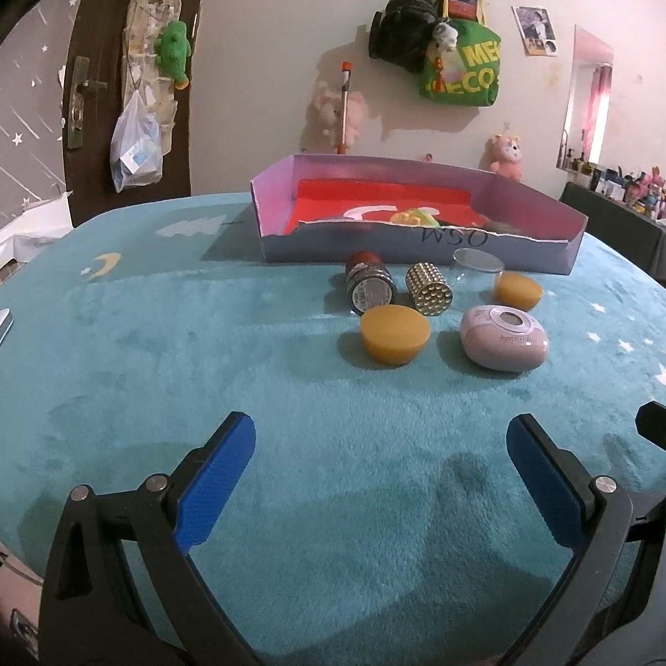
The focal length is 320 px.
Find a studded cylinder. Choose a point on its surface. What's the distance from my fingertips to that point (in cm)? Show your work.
Where the fingertips would meet: pixel (378, 409), depth ≈ 13.1 cm
Studded cylinder: pixel (429, 289), depth ≈ 19.4 cm
Ahead = object depth - fingertip depth = 19.4 - 13.1 = 6.3 cm
Right of the fingertips ≈ 3.2 cm
Down from the fingertips ≈ -5.8 cm
Total distance = √(ahead² + right² + down²) = √(6.3² + 3.2² + (-5.8)²) = 9.1 cm
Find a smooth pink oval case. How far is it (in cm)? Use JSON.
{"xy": [504, 338], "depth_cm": 15.4}
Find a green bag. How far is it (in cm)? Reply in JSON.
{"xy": [461, 69], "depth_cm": 86.0}
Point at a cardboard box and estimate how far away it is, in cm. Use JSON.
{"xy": [422, 251], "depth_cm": 25.4}
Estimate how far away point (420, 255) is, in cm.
25.7
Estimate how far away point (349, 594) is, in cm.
7.2
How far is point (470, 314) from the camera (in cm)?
17.3
